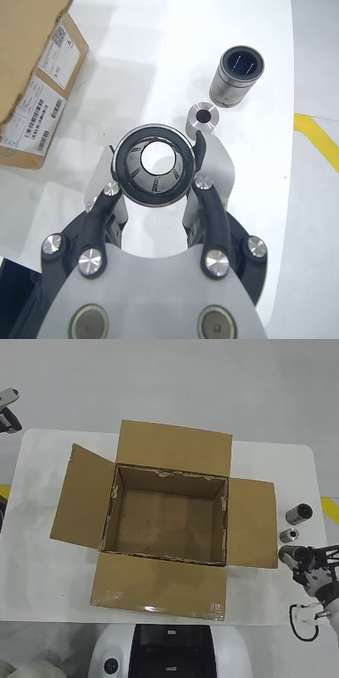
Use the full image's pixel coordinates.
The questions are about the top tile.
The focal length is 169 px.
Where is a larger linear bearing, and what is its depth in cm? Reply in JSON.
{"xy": [236, 75], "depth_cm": 18.9}
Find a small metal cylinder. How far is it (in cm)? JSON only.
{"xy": [202, 119], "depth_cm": 21.2}
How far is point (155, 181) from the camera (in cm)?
11.2
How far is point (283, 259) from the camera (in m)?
0.69
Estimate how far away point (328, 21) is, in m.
0.99
